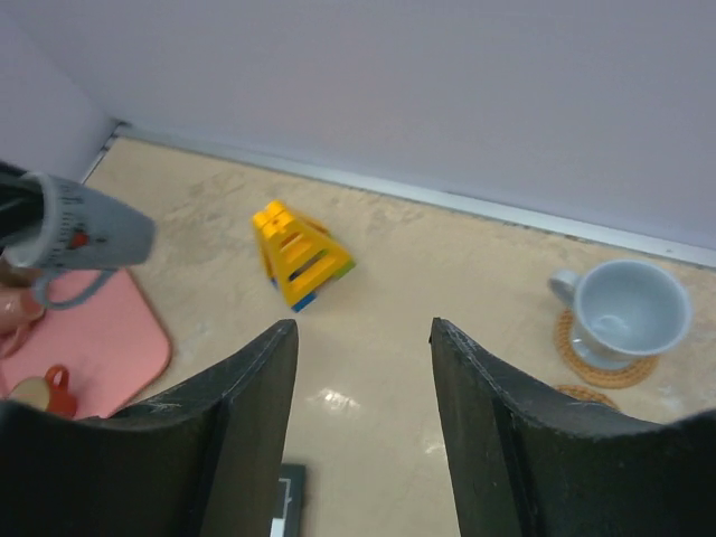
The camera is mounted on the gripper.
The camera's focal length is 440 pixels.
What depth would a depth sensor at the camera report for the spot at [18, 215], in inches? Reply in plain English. In this image, the depth of the spot at [18, 215] is roughly 11.9 in.
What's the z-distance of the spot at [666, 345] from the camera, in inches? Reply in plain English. From the lens, the spot at [666, 345] is about 13.6 in away.
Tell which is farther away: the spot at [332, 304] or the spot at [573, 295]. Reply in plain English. Depth comparison of the spot at [332, 304] and the spot at [573, 295]: the farther is the spot at [332, 304].
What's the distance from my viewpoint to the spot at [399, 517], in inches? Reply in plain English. From where the picture was taken, the spot at [399, 517] is about 16.8 in away.
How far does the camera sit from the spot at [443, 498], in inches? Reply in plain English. The camera sees the spot at [443, 498] at a depth of 16.8 in.
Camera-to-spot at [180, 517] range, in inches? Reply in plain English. The camera depth at the spot at [180, 517] is 2.5 in.
